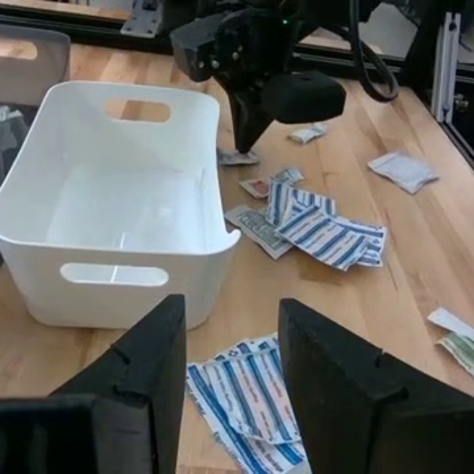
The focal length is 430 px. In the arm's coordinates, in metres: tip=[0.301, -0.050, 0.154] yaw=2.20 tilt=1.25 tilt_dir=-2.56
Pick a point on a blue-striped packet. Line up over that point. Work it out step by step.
Blue-striped packet: at (324, 238)
Going straight down, the gripper lands: below the picture
Gap right in the picture ~ 0.111 m
Gap up in the picture ~ 0.202 m
Picture right, in the arm's axes = (cos(yaw), sin(yaw)) = (cos(2.20), sin(2.20)) = (-0.589, 0.808)
Picture up, in the arm's axes = (-sin(yaw), cos(yaw)) = (-0.808, -0.589)
Move = gap right * picture right + gap up * picture up = 0.111 * (-0.589, 0.808) + 0.202 * (-0.808, -0.589) = (-0.229, -0.029) m
New position = tip + move = (0.301, -0.050) + (-0.229, -0.029) = (0.072, -0.079) m
Distance to move = sqrt((-0.229)**2 + (-0.029)**2) = 0.231 m
Lined up before moving (within 0.02 m)? 0.231 >= 0.02, so no
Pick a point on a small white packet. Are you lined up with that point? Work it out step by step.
Small white packet: at (398, 166)
Going straight down, the gripper lands: below the picture
Gap right in the picture ~ 0.224 m
Gap up in the picture ~ 0.340 m
Picture right, in the arm's axes = (cos(yaw), sin(yaw)) = (cos(2.20), sin(2.20)) = (-0.589, 0.808)
Picture up, in the arm's axes = (-sin(yaw), cos(yaw)) = (-0.808, -0.589)
Move = gap right * picture right + gap up * picture up = 0.224 * (-0.589, 0.808) + 0.340 * (-0.808, -0.589) = (-0.407, -0.019) m
New position = tip + move = (0.301, -0.050) + (-0.407, -0.019) = (-0.106, -0.069) m
Distance to move = sqrt((-0.407)**2 + (-0.019)**2) = 0.407 m
Lined up (within 0.02 m)? 0.407 >= 0.02, so no
